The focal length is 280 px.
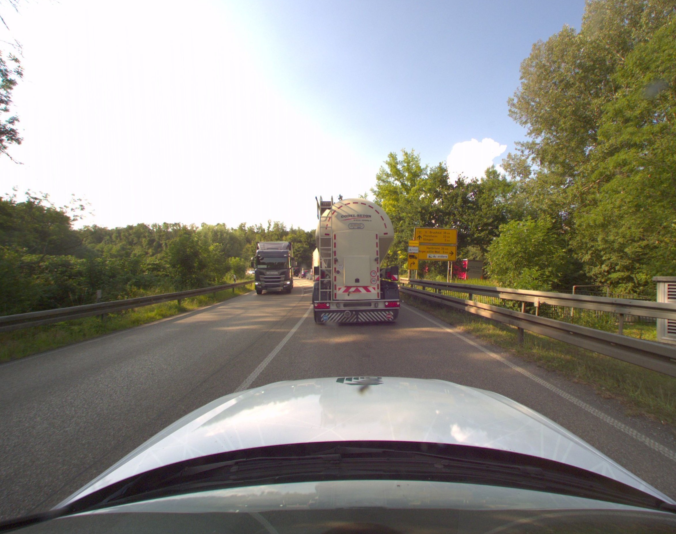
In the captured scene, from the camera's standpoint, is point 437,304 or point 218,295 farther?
point 218,295

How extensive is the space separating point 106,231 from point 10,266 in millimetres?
7611

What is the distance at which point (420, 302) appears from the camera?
12.2 m

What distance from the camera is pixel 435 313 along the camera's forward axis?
943 cm

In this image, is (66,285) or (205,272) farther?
(205,272)

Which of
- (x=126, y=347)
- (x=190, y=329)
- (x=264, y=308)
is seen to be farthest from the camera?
(x=264, y=308)

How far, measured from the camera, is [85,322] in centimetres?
836

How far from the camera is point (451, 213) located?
2463 cm

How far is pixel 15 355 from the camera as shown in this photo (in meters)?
5.88

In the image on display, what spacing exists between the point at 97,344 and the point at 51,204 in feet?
58.2

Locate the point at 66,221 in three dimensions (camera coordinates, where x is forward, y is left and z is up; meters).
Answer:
(19.12, 17.26, 2.84)

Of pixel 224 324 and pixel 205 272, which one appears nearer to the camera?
pixel 224 324

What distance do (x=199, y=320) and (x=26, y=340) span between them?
366cm

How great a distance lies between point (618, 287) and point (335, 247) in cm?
2477

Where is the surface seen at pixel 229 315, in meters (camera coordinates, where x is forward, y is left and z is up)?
(10.36, 3.88, -1.74)

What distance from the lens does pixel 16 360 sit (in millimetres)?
5608

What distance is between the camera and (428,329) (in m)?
7.28

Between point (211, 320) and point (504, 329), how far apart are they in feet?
29.0

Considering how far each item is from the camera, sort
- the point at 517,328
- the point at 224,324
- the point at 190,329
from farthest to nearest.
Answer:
the point at 224,324
the point at 190,329
the point at 517,328

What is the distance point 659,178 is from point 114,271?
87.2 feet

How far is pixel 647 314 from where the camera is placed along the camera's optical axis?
5.13 m

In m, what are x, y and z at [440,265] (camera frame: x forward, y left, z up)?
(22.63, -8.59, 0.09)

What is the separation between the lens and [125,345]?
643 centimetres
